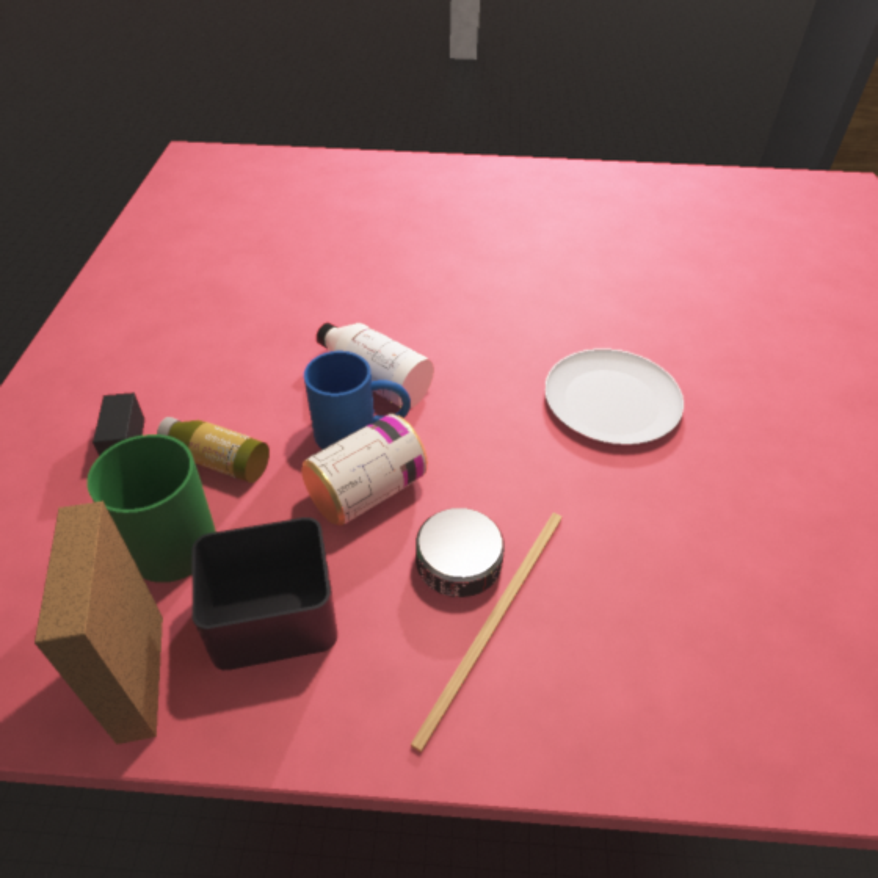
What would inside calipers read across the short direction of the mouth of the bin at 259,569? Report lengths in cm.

8.9 cm

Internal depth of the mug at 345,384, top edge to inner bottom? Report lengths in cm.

8.8 cm

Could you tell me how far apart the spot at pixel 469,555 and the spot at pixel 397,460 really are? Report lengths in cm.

12.0 cm

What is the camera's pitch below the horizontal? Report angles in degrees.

47 deg

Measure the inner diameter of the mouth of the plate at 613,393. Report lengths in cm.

15.7 cm

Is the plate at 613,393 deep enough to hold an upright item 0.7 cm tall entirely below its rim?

Yes

